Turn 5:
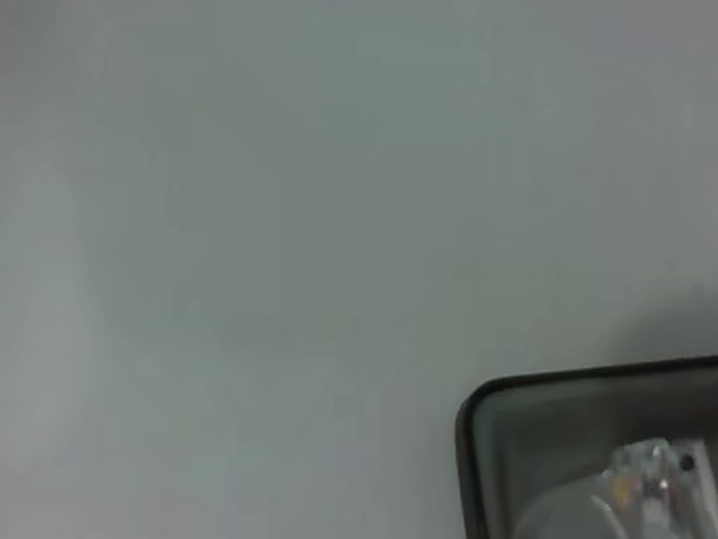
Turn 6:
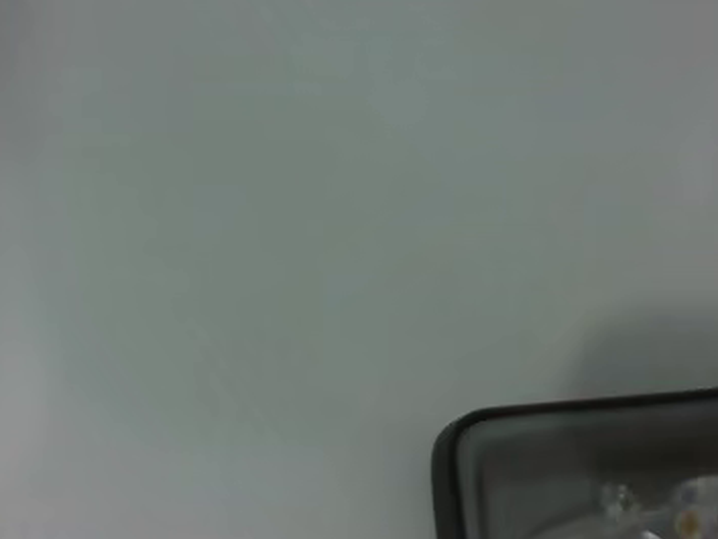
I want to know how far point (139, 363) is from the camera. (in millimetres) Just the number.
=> 242
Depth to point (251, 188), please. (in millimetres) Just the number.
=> 253
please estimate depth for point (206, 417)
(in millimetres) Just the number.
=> 242
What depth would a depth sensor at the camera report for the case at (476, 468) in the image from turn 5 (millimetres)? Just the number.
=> 234
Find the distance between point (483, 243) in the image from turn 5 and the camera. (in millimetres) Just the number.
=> 251
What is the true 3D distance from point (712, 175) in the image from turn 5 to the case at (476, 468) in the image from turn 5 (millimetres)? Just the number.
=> 81
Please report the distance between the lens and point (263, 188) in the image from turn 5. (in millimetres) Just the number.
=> 248
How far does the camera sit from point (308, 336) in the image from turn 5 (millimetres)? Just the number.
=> 243
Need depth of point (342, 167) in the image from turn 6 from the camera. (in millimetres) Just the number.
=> 256
